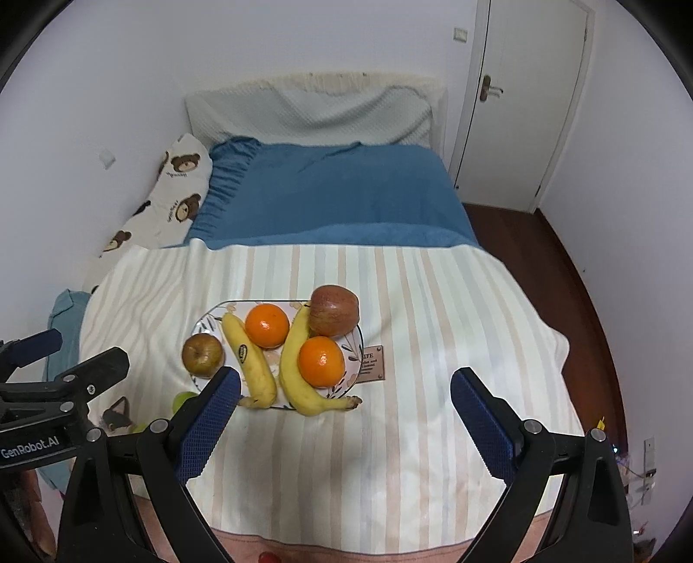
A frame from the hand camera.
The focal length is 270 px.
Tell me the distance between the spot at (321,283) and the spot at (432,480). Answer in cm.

~31.8 cm

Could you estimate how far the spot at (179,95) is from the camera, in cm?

~101.1 cm

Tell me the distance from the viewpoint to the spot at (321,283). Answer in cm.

~41.3 cm

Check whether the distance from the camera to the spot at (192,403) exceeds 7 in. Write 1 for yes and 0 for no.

0

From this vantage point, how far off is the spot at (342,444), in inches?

~10.6 in

